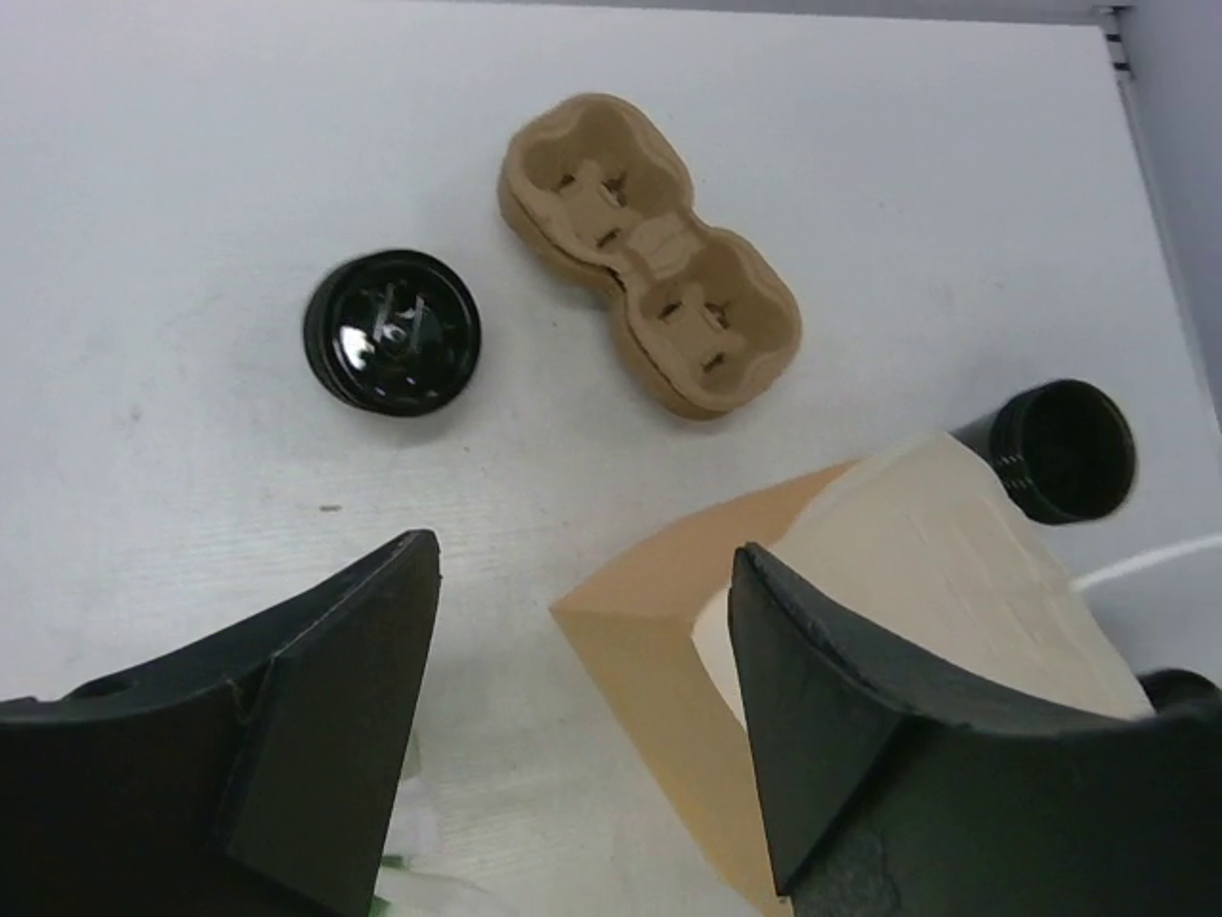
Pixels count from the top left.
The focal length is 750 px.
Q: Give me the range from the camera to the brown pulp cup carrier at [596, 190]. [millimetres] Number only.
A: 496
Q: Before I pick it up, is the lid at [392, 319] wider than 200 mm?
A: No.
Q: Which of these two is further from the camera: the lidless black cup at [1058, 447], the lid at [392, 319]?
A: lidless black cup
